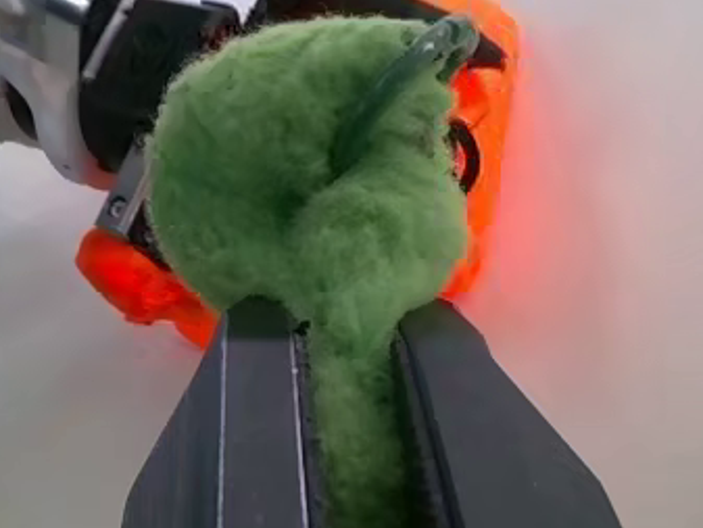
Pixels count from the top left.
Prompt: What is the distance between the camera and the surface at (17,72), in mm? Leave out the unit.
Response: 217

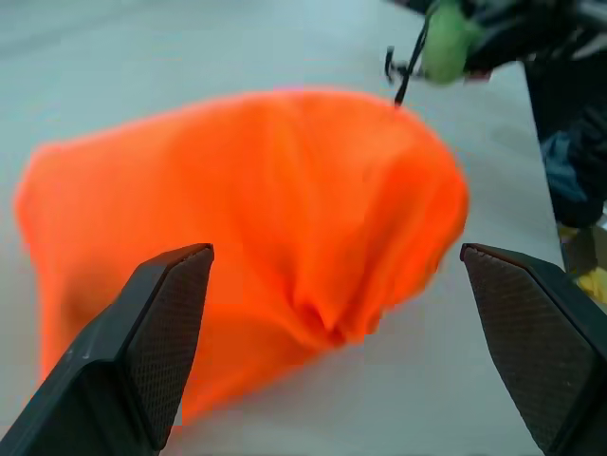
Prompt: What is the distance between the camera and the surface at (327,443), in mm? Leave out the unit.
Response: 129

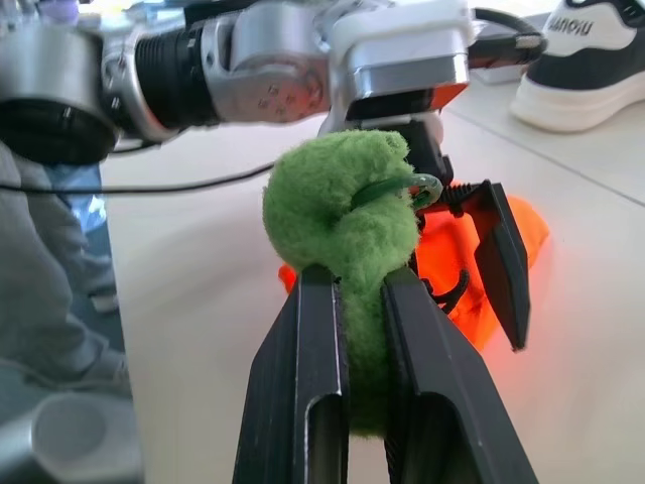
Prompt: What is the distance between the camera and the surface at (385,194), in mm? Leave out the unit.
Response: 89

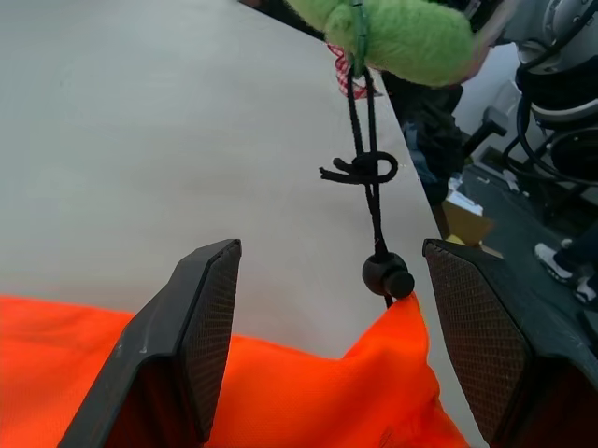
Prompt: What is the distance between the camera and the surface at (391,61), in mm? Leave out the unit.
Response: 117

